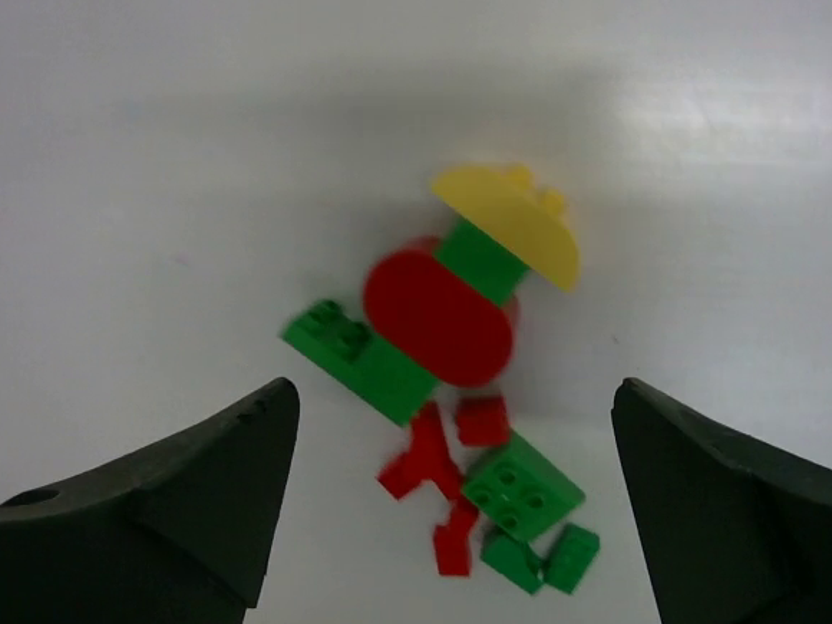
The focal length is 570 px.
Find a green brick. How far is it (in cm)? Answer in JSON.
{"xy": [465, 251], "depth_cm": 20.3}
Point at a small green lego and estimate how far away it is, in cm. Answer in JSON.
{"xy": [509, 557], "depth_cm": 25.9}
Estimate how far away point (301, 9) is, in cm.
21.7
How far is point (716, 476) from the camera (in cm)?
8.9
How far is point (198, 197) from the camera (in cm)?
24.9
